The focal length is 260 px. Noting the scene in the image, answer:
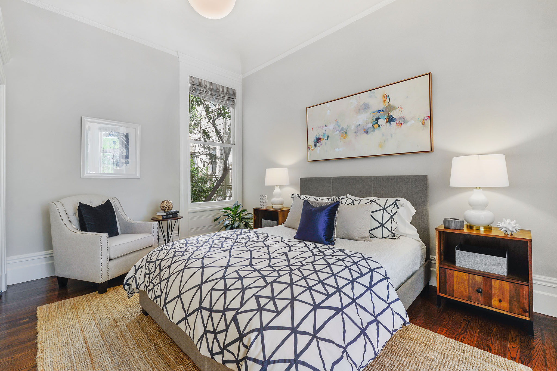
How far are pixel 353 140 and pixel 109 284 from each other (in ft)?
10.2

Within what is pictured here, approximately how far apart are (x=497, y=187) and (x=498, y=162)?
0.40 meters

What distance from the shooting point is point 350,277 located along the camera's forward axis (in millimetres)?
1373

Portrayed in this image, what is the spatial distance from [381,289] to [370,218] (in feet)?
3.22

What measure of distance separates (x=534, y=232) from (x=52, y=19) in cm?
516

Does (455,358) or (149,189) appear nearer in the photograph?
(455,358)

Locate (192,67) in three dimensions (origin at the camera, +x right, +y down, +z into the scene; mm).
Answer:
(-1351, -1858, 4062)

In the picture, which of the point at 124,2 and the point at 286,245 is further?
the point at 124,2

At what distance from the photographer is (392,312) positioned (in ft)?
4.45

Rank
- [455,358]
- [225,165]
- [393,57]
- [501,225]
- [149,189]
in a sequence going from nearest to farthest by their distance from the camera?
1. [455,358]
2. [501,225]
3. [393,57]
4. [149,189]
5. [225,165]

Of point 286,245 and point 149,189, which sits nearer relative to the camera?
point 286,245

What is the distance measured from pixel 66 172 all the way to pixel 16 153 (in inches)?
17.5

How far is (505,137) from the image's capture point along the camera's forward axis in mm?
2154

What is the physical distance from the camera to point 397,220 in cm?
237

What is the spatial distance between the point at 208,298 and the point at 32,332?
5.00 feet

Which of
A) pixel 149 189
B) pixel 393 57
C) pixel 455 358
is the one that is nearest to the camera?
pixel 455 358

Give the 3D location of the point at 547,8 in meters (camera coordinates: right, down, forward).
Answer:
(2.06, -1.36, 1.97)

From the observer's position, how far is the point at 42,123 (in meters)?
2.82

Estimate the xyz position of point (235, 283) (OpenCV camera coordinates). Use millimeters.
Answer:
(-214, 492, 1292)

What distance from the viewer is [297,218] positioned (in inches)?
105

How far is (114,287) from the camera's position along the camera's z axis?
2.60 meters

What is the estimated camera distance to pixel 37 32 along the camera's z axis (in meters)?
2.80

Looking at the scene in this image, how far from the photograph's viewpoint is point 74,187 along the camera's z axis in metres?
3.01
